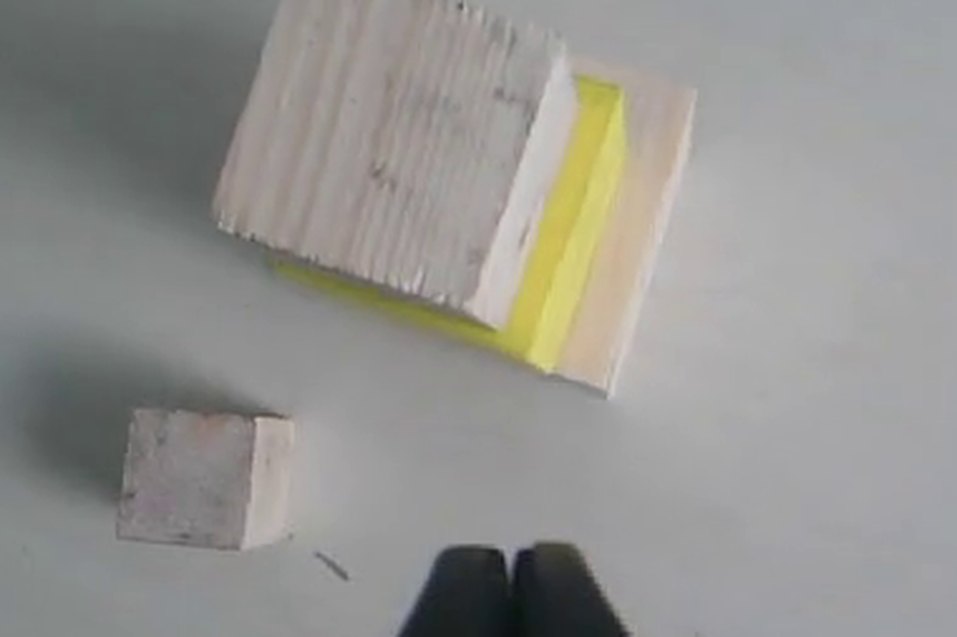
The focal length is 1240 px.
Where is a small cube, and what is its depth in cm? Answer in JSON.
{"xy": [205, 474], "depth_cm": 36.9}
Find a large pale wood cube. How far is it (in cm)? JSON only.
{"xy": [394, 159], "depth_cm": 21.1}
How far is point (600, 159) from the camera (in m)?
0.261
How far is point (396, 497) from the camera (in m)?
0.401
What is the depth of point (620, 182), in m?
0.317
